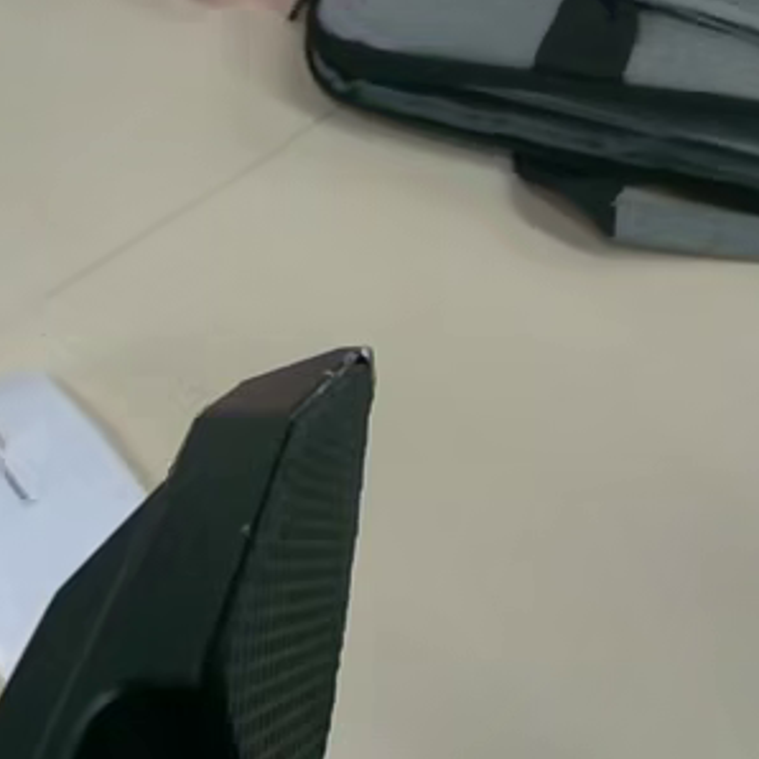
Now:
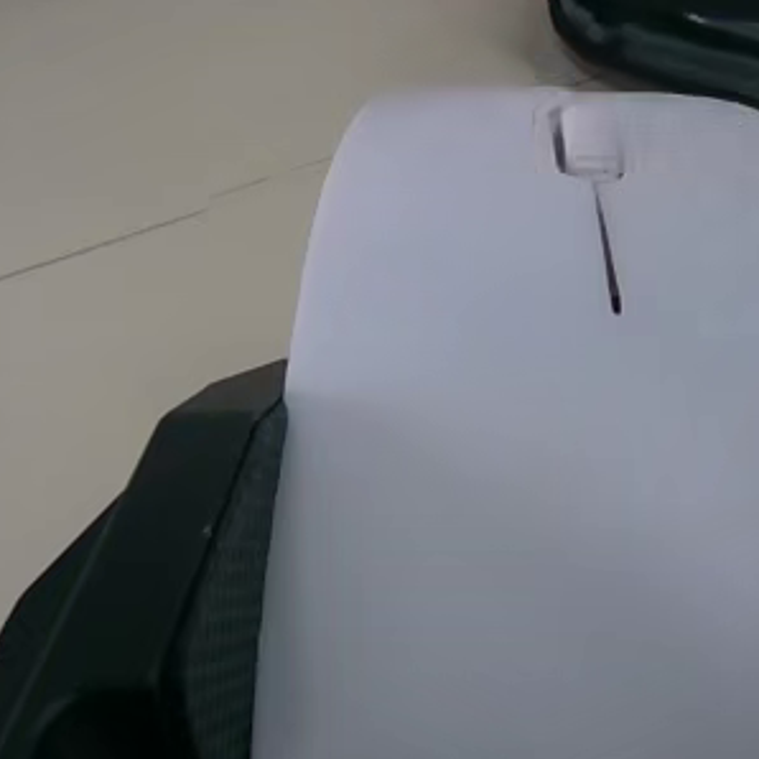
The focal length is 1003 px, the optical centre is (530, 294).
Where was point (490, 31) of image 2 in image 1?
[255, 67]
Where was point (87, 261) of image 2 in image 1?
[61, 292]
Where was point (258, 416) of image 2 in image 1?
on the gripper
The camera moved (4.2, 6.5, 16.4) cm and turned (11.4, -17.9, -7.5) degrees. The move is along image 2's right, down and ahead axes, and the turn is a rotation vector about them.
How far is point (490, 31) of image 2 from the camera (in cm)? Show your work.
Same point in image 1: (255, 67)
Lens distortion: small
Corrected for the turn = (255, 67) rotated by (-11.4, 17.9, 7.5) degrees = (595, 263)
Disparity in y = 263 - 31 = 232 px
Pixels from centre = 263 - 294 = -31 px
Depth = (focal length * move down - pixels from centre * move ahead) / disparity = (1003 * 6.5 - (-31) * 16.4) / 232 = (6519.5 - (-508.4)) / 232 = 7027.9 / 232 = 30.3 cm
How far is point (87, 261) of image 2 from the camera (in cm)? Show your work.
Same point in image 1: (61, 292)
Lens distortion: small
Corrected for the turn = (61, 292) rotated by (-11.4, 17.9, 7.5) degrees = (392, 449)
Disparity in x = 392 - 87 = 305 px
Pixels from centre = 392 - 530 = -138 px
Depth = (focal length * move right - pixels from centre * move ahead) / disparity = (1003 * 4.2 - (-138) * 16.4) / 305 = (4212.6 - (-2263.2)) / 305 = 6475.8 / 305 = 21.2 cm
